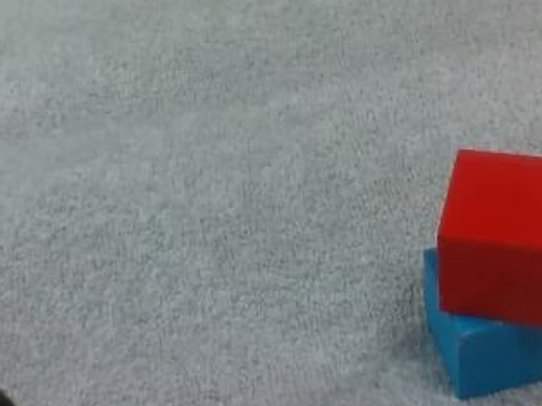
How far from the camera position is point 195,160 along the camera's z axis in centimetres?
40.6

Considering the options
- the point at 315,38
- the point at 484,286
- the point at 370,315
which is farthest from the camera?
the point at 315,38

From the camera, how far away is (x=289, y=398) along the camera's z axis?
32.4cm

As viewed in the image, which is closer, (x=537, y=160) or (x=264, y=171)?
(x=537, y=160)

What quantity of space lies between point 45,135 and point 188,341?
0.128 m

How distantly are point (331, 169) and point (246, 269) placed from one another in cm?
5.7

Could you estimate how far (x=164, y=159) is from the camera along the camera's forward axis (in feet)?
1.339

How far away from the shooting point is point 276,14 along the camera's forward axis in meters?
0.473

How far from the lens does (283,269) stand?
361 mm

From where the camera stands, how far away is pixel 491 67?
0.431 metres

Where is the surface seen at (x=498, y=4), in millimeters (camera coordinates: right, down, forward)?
(101, -88, 464)

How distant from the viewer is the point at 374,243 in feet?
1.201

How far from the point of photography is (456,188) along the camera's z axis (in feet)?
0.968

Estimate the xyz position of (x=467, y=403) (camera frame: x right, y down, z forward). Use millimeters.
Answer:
(60, 61, 317)

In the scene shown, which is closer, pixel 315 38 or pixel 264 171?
pixel 264 171

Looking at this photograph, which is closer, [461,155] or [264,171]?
[461,155]

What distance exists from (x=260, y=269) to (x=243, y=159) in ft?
0.189

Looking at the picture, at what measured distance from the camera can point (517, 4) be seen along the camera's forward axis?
18.21 inches

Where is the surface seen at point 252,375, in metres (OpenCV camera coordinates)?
(-0.006, 0.055, 0.331)

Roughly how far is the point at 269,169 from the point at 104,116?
79mm

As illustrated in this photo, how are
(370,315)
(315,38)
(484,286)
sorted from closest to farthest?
(484,286) → (370,315) → (315,38)

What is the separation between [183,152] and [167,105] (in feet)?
0.101
